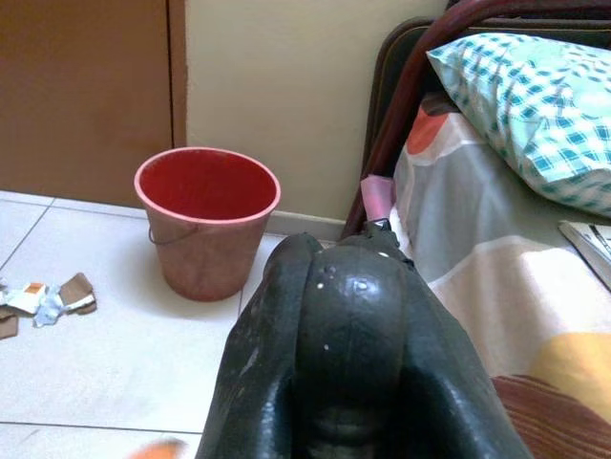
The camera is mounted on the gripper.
Q1. What's the depth of the surface at 406,214 in this frame? Answer in centimeters. Answer in a sentence.
A1. From the viewpoint of this photo, the surface at 406,214 is 71.0 centimeters away.

Q2. Depth to the surface at 450,112, please. Answer in centimeters. Answer in a sentence.
A2. From the lens, the surface at 450,112 is about 65.3 centimeters away.

Q3. What is the range offset of the surface at 156,63 behind the surface at 140,436? Answer in centimeters. Answer in a sentence.
A3. The depth of the surface at 156,63 minus the depth of the surface at 140,436 comes out to 15.1 centimeters.

Q4. If you measured from the camera, would the surface at 365,52 or the surface at 573,117 be closer? Answer in a sentence.
A4. Of the surface at 365,52 and the surface at 573,117, the one in front from the camera's view is the surface at 573,117.

Q5. The surface at 186,394 — depth? Answer in centimeters. Answer in a sentence.
A5. Measured from the camera, the surface at 186,394 is 78.4 centimeters away.

Q6. How distant is the surface at 186,394 from the surface at 365,52? Answer in centimeters. Answer in a sentence.
A6. The segment joining the surface at 365,52 and the surface at 186,394 has a length of 80.0 centimeters.

